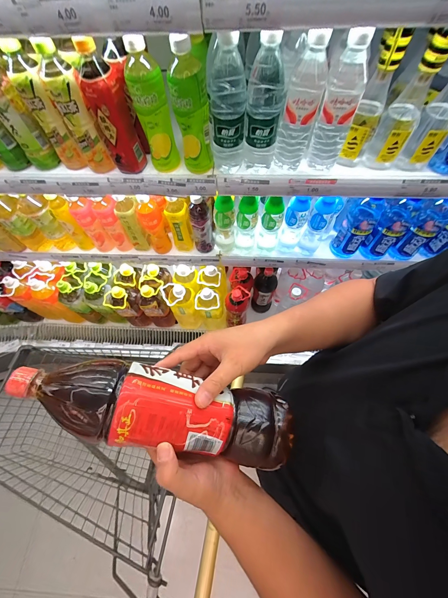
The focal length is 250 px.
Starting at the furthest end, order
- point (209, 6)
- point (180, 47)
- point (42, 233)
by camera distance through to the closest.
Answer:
1. point (42, 233)
2. point (180, 47)
3. point (209, 6)

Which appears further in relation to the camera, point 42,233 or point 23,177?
point 42,233

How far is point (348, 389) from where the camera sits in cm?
30.7

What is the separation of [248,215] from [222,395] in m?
0.511

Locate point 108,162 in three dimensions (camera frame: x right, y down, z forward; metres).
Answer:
(-0.261, -0.307, 0.559)

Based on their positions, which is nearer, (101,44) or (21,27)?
(21,27)

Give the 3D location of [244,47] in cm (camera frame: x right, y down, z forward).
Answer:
(3.9, -47.2, 46.4)

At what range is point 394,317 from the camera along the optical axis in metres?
0.320

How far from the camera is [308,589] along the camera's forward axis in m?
0.266

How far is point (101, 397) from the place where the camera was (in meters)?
0.269

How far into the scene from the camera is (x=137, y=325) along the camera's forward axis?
113.2cm

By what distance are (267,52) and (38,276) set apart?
1019mm

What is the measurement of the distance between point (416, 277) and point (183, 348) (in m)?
0.307

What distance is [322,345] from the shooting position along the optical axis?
1.272 ft

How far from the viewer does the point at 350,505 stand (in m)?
0.263

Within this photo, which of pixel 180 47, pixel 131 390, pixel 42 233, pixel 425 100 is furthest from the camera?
pixel 42 233

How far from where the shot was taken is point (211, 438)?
27.4 centimetres

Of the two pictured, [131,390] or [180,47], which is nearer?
[131,390]

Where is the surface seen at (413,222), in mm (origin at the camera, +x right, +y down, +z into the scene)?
(520, -209, 677)

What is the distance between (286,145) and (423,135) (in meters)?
0.286

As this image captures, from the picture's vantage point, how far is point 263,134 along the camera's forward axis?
47.0 centimetres

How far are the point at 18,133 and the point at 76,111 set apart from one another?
0.161 m

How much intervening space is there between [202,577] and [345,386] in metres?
0.452
